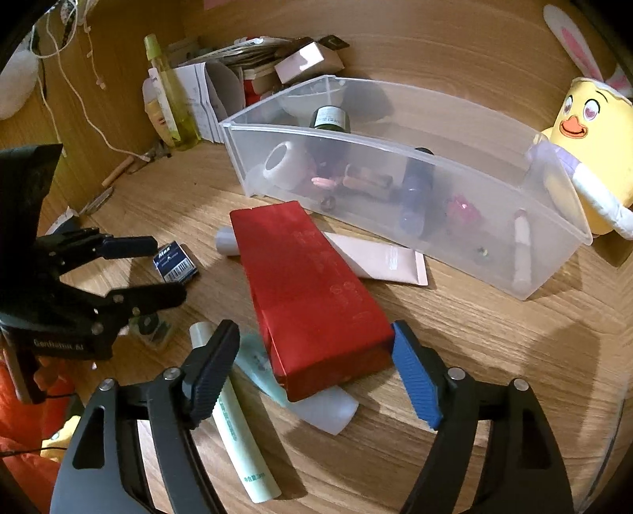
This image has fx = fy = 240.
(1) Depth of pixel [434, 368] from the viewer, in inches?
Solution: 2.8 inches.
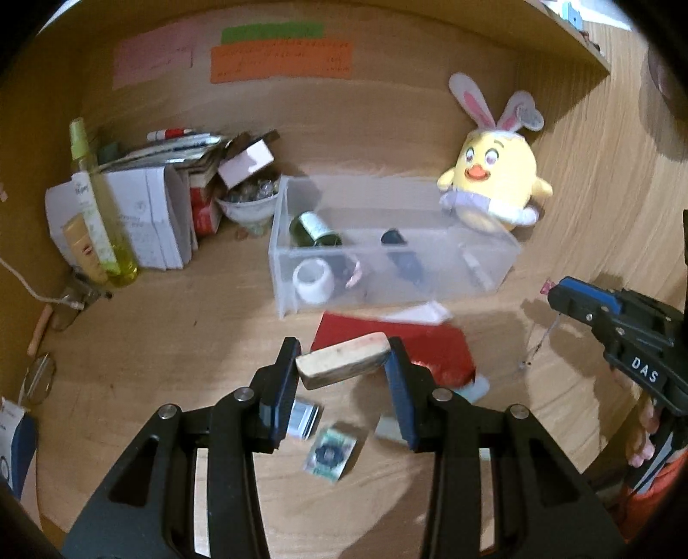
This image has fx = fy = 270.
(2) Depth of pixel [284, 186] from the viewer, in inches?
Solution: 11.6 inches.
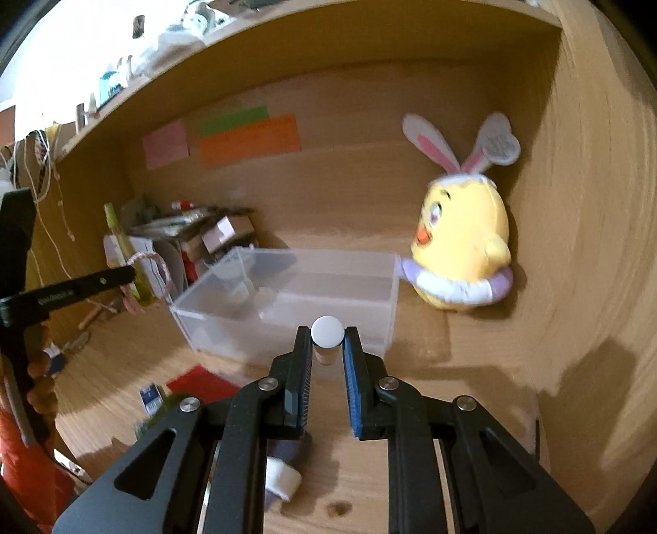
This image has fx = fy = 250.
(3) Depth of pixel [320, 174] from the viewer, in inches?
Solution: 15.8 inches.
